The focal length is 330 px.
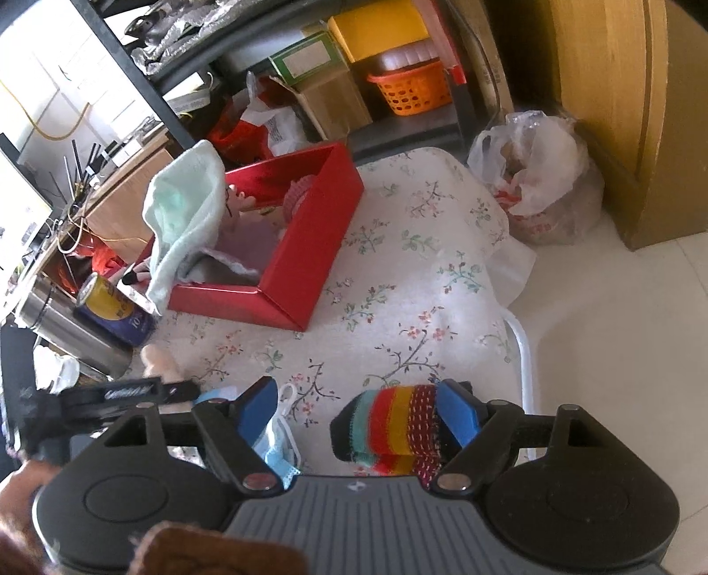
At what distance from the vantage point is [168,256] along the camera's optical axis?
0.805ft

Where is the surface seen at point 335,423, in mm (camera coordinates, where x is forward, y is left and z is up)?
(186, 13, -68)

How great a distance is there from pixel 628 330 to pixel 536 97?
59.3 cm

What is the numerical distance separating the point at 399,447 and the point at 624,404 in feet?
1.42

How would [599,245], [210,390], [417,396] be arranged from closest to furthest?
[417,396] < [210,390] < [599,245]

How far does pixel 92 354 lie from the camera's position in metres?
0.33

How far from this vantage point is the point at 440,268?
0.27 metres

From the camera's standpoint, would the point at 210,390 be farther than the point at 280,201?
No

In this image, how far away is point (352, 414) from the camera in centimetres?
18.4

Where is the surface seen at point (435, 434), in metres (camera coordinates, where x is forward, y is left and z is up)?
(0.160, -0.041, -0.066)

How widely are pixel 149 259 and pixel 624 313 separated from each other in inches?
27.48

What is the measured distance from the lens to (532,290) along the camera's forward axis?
1.631ft

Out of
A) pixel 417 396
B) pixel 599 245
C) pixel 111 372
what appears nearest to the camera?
pixel 417 396

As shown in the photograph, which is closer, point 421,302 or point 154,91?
point 421,302

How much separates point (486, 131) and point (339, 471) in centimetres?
60.3

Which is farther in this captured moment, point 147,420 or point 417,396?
point 417,396

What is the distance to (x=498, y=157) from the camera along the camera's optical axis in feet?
1.66

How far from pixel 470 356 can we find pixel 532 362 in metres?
0.29

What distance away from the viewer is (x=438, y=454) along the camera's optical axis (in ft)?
0.52

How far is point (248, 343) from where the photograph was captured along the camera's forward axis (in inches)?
12.16

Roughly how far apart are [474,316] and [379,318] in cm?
7.6

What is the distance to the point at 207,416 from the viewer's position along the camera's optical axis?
79 mm

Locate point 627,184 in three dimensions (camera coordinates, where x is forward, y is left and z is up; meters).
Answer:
(0.392, -0.463, 0.212)
